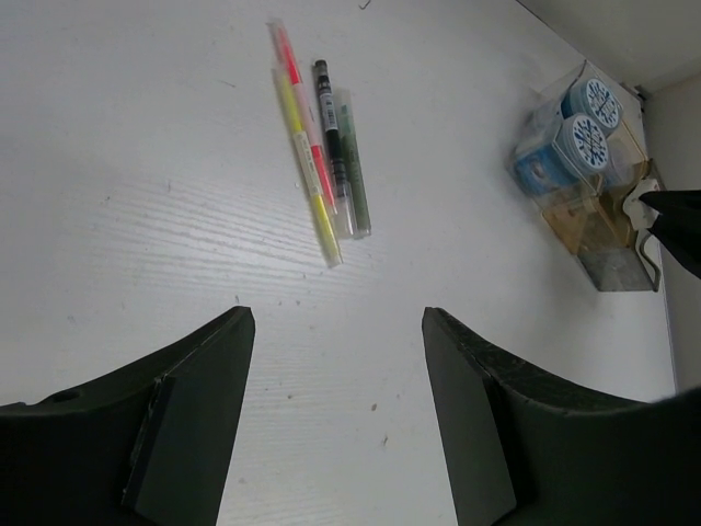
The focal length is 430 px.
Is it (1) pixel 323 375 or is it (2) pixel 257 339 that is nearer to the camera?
(2) pixel 257 339

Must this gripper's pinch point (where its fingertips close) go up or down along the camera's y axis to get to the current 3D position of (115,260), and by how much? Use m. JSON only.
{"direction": "up", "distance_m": 0.021}

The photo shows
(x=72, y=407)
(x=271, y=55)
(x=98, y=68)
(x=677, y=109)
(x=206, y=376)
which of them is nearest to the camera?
(x=72, y=407)

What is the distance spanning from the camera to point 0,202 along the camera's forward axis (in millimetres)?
211

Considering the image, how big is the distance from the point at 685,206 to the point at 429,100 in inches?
10.13

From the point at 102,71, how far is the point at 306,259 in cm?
16.6

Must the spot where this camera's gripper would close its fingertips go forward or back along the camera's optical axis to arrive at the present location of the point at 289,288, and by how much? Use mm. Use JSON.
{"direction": "forward", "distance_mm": 145}

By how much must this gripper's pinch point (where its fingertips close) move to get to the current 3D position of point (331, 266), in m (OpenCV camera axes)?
(-0.011, -0.018, 0.167)

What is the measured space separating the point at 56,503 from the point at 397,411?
294mm

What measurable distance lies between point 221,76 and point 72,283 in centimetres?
16.4

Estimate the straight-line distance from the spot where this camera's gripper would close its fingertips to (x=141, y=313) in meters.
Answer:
0.145

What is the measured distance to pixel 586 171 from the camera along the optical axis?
0.421m

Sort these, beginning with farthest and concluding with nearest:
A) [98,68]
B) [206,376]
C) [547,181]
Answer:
[547,181], [98,68], [206,376]

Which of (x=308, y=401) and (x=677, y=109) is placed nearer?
(x=308, y=401)

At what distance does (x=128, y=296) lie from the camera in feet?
0.777

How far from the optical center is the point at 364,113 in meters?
0.359

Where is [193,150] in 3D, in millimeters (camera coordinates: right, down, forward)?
(-102, -75, 270)

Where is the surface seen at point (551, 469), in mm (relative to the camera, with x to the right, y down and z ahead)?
(26, 27, 56)

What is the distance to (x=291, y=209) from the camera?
0.305m

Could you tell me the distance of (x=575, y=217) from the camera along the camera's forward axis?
1.543ft

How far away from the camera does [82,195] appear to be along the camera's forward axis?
0.759 feet

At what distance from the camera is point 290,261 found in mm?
298

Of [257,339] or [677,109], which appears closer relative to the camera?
[257,339]

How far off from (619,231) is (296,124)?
1.223 feet

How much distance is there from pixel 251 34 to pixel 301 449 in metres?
0.293

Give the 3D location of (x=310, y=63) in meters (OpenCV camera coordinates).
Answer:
(-0.034, -0.162, 0.335)

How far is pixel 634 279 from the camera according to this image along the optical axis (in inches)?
19.35
